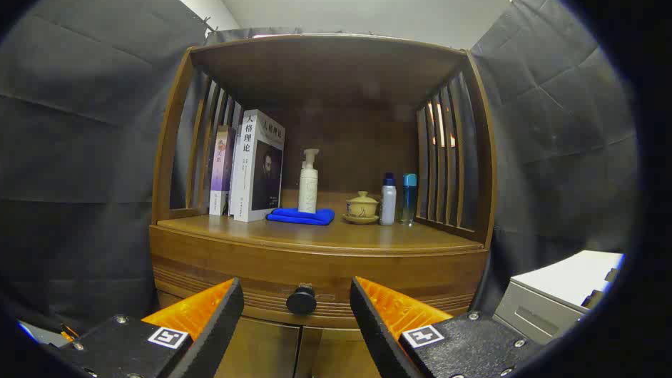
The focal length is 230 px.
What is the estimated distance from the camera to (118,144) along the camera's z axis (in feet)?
1.943

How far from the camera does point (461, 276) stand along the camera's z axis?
28.8 cm

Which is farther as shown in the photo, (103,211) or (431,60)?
(103,211)

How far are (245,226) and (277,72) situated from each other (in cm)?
37.8

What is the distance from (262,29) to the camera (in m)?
1.157

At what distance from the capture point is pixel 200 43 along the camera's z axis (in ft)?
3.298

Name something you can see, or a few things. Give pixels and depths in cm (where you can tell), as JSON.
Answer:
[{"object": "folded blue cloth", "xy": [301, 215], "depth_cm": 49.9}, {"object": "grey-white box", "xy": [559, 294]}, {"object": "blue-capped bottle", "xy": [409, 199], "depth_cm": 56.9}, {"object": "white pump bottle", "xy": [307, 182], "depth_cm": 55.1}, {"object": "wooden cabinet", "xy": [324, 344], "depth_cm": 27.0}, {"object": "small lidded teacup", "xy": [362, 207], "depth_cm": 53.1}]

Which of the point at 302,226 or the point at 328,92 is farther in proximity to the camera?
the point at 328,92

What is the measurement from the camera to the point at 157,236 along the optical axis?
10.86 inches

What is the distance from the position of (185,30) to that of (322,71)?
120.4 cm

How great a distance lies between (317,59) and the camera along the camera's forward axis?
39.3 cm

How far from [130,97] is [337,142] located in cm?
88.9

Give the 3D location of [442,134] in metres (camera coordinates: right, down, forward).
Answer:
(0.254, -0.141, 0.493)

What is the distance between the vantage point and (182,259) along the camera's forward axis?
10.86 inches

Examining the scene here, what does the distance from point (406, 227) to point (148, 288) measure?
1.074 metres

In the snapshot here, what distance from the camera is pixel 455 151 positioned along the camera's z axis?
0.419m

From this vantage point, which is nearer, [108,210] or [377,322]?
[377,322]

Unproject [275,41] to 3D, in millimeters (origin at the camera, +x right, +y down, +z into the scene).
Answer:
(-94, -298, 323)
